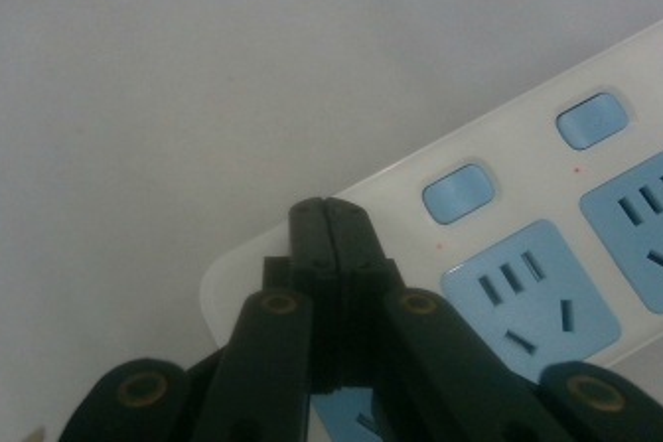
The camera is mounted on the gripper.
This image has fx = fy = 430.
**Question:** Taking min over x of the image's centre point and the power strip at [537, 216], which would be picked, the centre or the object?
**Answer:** The centre

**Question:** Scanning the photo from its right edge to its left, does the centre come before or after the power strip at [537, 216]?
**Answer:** After

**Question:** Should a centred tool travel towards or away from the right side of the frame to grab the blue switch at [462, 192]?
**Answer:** Towards

